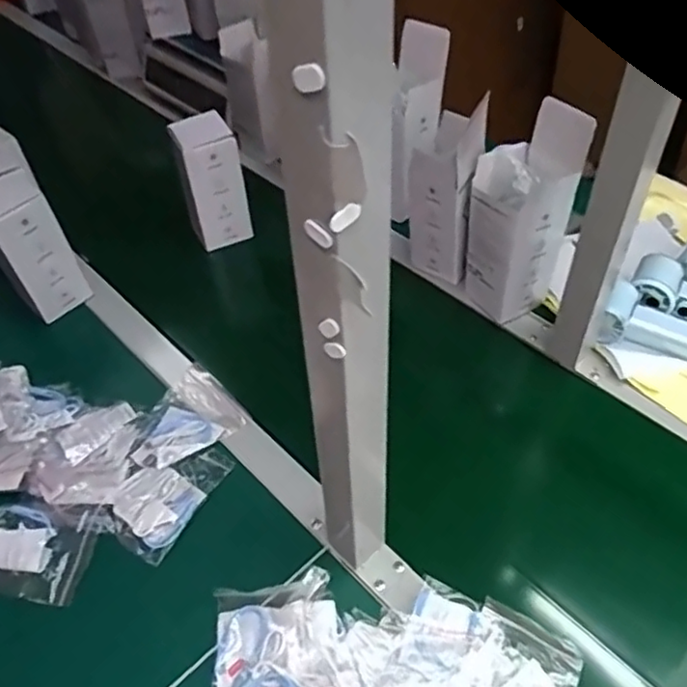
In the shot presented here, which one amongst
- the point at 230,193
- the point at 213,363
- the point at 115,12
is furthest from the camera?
the point at 115,12

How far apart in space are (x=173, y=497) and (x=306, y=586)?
0.168 metres

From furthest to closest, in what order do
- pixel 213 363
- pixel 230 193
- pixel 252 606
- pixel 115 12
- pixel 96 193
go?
pixel 96 193 > pixel 115 12 > pixel 213 363 > pixel 230 193 > pixel 252 606

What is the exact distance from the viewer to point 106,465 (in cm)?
65.5

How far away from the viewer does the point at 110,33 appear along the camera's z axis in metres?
1.234

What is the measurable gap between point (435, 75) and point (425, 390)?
43.1 centimetres

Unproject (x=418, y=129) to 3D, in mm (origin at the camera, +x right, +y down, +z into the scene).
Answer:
(96, -274, 826)

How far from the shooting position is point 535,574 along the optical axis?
1.081m

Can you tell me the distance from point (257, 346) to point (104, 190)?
841 millimetres

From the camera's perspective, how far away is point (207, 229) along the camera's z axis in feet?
2.877

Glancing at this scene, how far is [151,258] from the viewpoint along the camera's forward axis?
925 millimetres

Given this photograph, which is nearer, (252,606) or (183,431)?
(252,606)

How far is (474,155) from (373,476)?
0.382 m

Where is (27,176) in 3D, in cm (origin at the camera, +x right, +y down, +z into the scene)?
(-38.9, -20.6, 79.2)

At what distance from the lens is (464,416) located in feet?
3.158

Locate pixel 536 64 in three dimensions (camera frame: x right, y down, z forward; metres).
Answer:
(0.649, -0.938, 2.159)

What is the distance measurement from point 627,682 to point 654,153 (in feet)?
1.424

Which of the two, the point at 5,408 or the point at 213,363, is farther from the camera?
the point at 213,363

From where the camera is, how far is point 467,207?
2.400 feet

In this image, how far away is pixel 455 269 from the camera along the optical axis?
2.660ft

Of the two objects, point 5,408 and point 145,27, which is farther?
point 145,27

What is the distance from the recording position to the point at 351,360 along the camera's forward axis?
0.378 meters

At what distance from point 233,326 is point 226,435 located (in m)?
0.374
